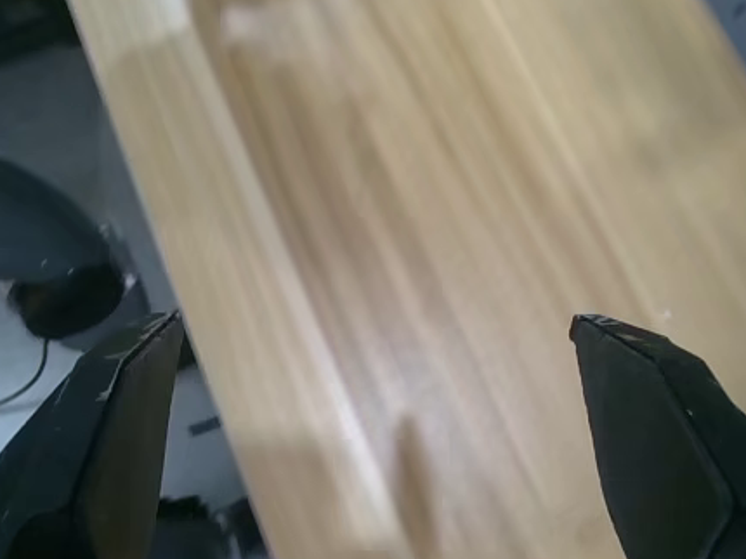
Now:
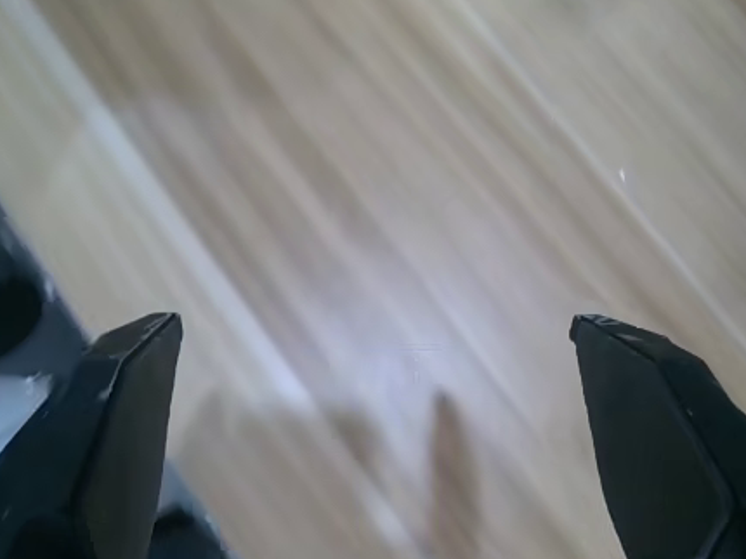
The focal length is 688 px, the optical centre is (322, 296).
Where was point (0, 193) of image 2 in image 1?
[147, 212]
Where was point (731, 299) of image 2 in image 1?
hidden
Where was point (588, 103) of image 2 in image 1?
[651, 245]
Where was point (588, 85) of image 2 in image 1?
[654, 230]
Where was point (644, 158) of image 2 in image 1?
[689, 303]
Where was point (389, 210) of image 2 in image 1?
[463, 298]
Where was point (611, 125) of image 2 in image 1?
[667, 268]
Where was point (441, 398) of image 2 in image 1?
[473, 466]
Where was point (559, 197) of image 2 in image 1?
hidden
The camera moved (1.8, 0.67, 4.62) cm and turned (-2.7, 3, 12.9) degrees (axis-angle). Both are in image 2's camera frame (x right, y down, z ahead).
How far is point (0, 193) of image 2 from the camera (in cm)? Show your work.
Match in image 1: (147, 212)
Lens distortion: small
Without the rotation = (147, 212) rotated by (2.7, -3, -12.9) degrees = (89, 224)
Parallax in x = 89 − 0 = 89 px
Pixels from centre = 89 − 322 = -233 px
Depth = (focal length × move right − pixels from centre × move ahead) ÷ parallax = (688 × 1.8 − (-233) × 4.62) ÷ 89 = (1238.4 − (-1076.46)) ÷ 89 = 2314.86 ÷ 89 = 26.0 cm
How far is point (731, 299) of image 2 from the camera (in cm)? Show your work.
Match in image 1: hidden, so can't triangulate
Depth by eye ≈ 24.4 cm
